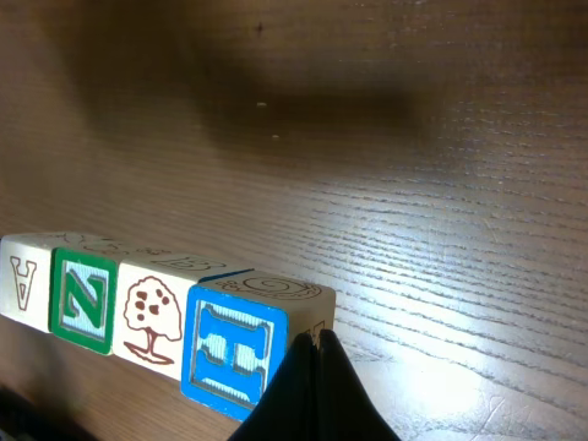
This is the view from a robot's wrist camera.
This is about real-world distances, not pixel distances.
* **range point (376, 109) to point (99, 80):** 0.18 m
* **point (99, 80) distance from viewpoint:** 0.25 m
* **point (386, 38) depth estimate:** 0.16 m
* **dist point (92, 156) to point (494, 165):** 0.25 m
* **point (376, 109) distance from lens:** 0.17 m
* **point (150, 54) compared to point (26, 172), nearer:** point (150, 54)
